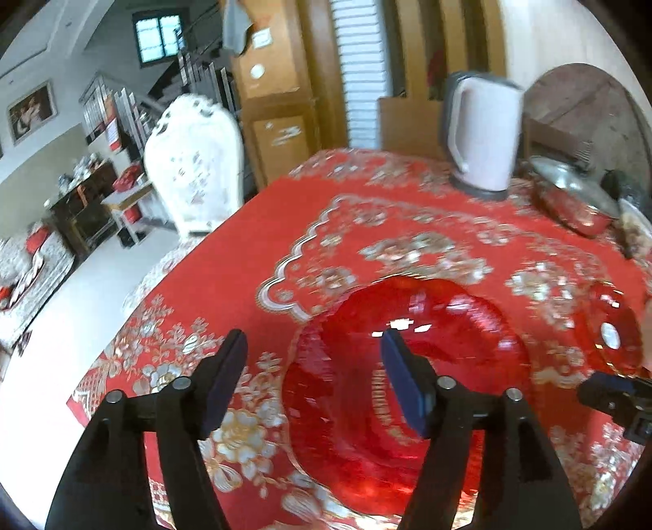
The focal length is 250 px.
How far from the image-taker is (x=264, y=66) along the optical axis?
833mm

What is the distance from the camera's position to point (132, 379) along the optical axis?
0.217 m

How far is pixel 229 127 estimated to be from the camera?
625 millimetres

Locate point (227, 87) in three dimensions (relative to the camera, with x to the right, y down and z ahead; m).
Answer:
(-1.109, -2.317, 2.479)

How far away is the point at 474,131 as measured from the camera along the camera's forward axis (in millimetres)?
339

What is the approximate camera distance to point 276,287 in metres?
0.302

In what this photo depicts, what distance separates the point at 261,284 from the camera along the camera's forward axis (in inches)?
12.13

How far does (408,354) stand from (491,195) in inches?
18.48

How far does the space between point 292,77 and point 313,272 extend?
0.966 meters

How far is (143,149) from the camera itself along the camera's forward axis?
1.874 m

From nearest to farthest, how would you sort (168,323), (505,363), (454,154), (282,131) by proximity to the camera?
(505,363) → (168,323) → (454,154) → (282,131)

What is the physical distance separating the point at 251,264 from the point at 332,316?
6.99 inches

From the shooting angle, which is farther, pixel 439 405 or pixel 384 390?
pixel 384 390

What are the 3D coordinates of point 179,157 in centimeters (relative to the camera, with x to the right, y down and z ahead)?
(-48.6, -39.9, 75.7)

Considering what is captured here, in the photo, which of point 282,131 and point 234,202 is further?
point 282,131

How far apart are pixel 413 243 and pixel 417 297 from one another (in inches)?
5.42

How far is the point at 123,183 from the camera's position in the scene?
1775 mm
